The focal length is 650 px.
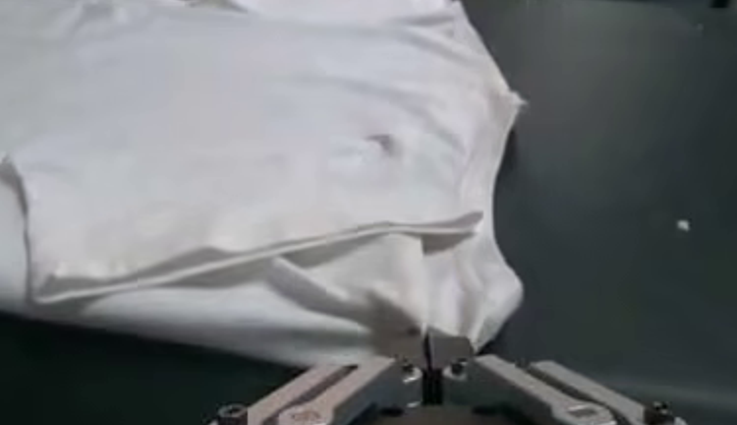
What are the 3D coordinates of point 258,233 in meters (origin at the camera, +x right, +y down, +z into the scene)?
(-0.044, 0.008, 0.264)

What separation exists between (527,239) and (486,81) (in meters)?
0.131

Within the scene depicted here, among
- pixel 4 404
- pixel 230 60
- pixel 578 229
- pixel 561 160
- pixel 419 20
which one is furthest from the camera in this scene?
pixel 419 20

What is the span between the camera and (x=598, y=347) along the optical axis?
248 mm

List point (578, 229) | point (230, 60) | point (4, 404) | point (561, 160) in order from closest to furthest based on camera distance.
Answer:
point (4, 404) → point (578, 229) → point (561, 160) → point (230, 60)

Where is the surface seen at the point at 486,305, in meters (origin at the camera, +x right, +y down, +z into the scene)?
(0.048, 0.038, 0.263)

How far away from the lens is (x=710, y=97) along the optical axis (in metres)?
0.406

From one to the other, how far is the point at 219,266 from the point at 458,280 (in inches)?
3.69

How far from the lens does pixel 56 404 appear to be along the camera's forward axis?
23.5cm

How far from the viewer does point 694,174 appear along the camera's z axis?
1.111 feet

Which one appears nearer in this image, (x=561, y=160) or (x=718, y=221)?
(x=718, y=221)

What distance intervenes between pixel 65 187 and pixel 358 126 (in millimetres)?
145

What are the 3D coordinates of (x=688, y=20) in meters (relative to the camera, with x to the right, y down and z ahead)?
(0.259, -0.155, 0.507)

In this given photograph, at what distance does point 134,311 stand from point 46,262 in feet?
0.140

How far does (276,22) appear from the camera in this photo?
18.49 inches

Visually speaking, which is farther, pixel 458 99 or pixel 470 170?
pixel 458 99

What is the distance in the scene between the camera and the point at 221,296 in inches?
9.68

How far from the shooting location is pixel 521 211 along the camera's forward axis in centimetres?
31.6

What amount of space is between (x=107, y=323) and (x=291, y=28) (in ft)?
0.897

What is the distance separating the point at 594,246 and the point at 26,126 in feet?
0.986

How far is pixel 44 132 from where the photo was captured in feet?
1.139

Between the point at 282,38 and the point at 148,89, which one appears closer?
the point at 148,89

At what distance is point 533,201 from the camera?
32.2 cm
